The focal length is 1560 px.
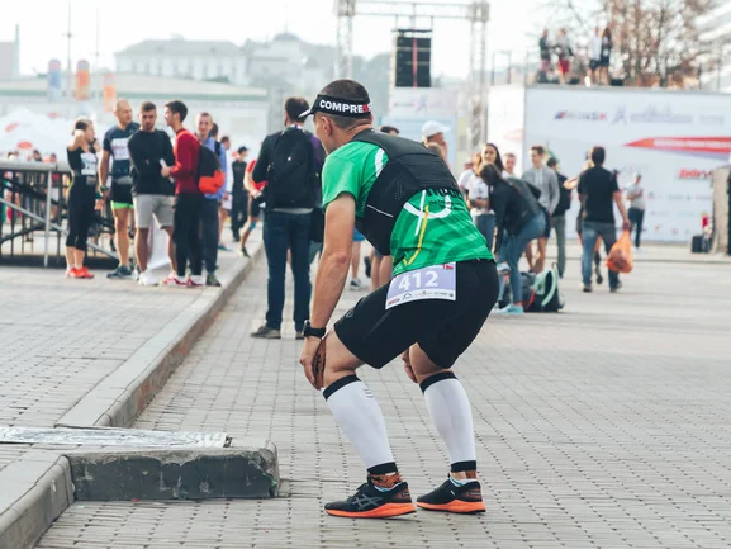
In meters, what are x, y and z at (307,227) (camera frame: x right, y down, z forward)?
(-0.46, -0.37, 12.37)

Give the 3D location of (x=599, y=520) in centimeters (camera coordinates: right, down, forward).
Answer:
(85, 89, 563)

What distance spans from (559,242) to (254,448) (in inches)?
673

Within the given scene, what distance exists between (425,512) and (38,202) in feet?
53.1

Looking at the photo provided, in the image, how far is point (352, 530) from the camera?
541 cm

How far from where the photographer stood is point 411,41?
2095 inches

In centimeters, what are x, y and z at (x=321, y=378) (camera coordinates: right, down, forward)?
(-16, 38, 568)

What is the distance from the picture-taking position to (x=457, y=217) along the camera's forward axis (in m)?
5.66

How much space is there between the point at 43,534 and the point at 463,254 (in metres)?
1.75

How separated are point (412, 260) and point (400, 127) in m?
47.9

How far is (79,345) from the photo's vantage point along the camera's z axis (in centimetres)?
1019

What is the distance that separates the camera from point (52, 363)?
9.08m

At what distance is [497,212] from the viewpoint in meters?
16.0

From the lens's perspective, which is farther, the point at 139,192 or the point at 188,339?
the point at 139,192

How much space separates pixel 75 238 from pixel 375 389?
8.46 m

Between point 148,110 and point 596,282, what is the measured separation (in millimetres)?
8938

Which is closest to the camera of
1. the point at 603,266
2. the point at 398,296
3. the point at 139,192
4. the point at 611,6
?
the point at 398,296

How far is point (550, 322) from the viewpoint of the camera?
15448 millimetres

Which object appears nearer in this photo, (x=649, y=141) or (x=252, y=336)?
(x=252, y=336)

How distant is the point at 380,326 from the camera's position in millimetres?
5508

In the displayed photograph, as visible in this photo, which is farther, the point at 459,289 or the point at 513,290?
the point at 513,290

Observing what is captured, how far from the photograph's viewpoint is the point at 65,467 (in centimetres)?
562

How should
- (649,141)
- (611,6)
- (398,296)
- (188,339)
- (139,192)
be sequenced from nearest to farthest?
(398,296)
(188,339)
(139,192)
(649,141)
(611,6)
